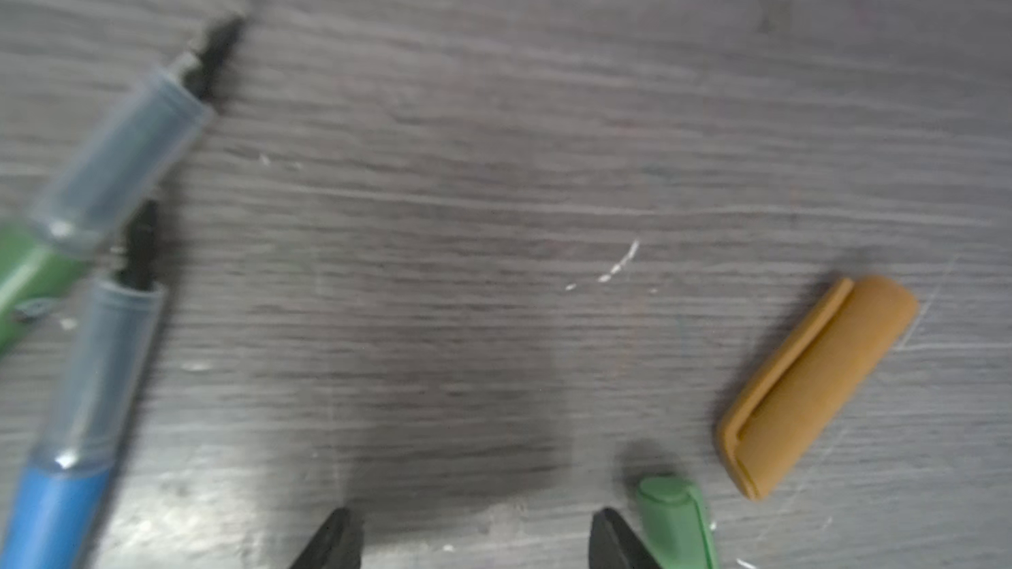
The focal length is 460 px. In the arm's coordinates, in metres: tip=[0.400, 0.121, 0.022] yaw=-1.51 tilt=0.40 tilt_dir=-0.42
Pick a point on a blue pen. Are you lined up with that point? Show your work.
Blue pen: pixel (73, 459)
Where the gripper would land: (479, 507)
Offset right in the picture ≈ -0.071 m
Offset up in the picture ≈ 0.023 m
Picture right, in the arm's axes = (cos(yaw), sin(yaw)) = (cos(-1.51), sin(-1.51)) = (0.061, -0.998)
Picture up, in the arm's axes = (-sin(yaw), cos(yaw)) = (0.998, 0.061)
Move = offset right × picture right + offset up × picture up = -0.071 × (0.061, -0.998) + 0.023 × (0.998, 0.061) = (0.019, 0.072) m
Target = tip + move = (0.400, 0.121) + (0.019, 0.072) = (0.419, 0.193) m
Distance to move = √(0.019² + 0.072²) = 0.074 m
Lined up (within 0.02 m)? 0.074 ≥ 0.02, so no
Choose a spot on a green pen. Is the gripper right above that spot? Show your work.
Green pen: pixel (37, 255)
Where the gripper would land: (479, 507)
Offset right in the picture ≈ -0.074 m
Offset up in the picture ≈ 0.055 m
Picture right, in the arm's axes = (cos(yaw), sin(yaw)) = (cos(-1.51), sin(-1.51)) = (0.061, -0.998)
Picture up, in the arm's axes = (-sin(yaw), cos(yaw)) = (0.998, 0.061)
Move = offset right × picture right + offset up × picture up = -0.074 × (0.061, -0.998) + 0.055 × (0.998, 0.061) = (0.050, 0.077) m
Target = tip + move = (0.400, 0.121) + (0.050, 0.077) = (0.450, 0.198) m
Distance to move = √(0.050² + 0.077²) = 0.092 m
Lined up (within 0.02 m)? 0.092 ≥ 0.02, so no
